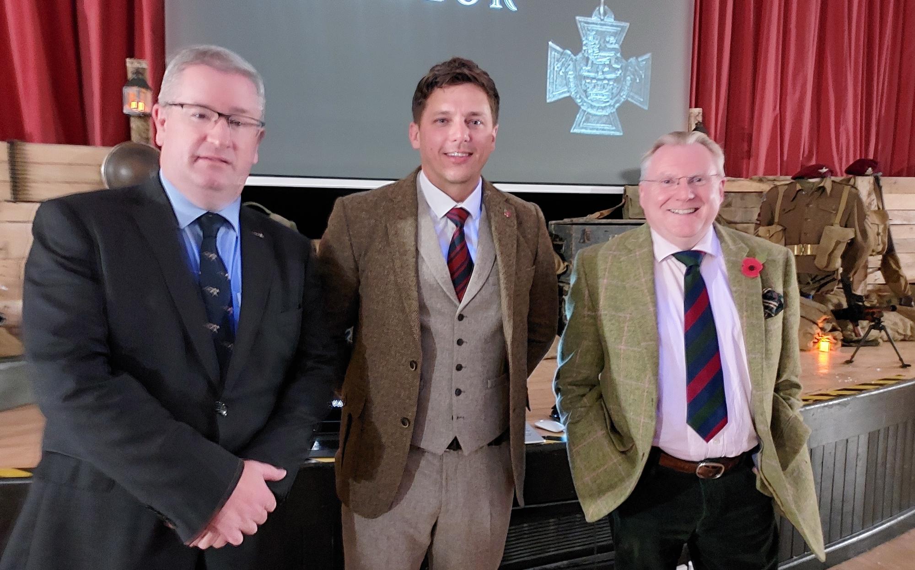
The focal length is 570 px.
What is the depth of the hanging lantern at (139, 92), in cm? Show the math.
Edges: (137, 69), (137, 115)
Actual size ≈ 23.7 cm
Size in pixels = 115 - 69 = 46 px
Distance = focal length * actual size / size in pixels = 570 * 23.7 / 46 = 293.7 cm
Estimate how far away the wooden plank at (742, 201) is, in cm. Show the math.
Edges: (724, 199), (762, 201)
Actual size ≈ 31.1 cm
Size in pixels = sqrt((762 - 724)^2 + (201 - 199)^2) = 38 px
Distance = focal length * actual size / size in pixels = 570 * 31.1 / 38 = 466.5 cm
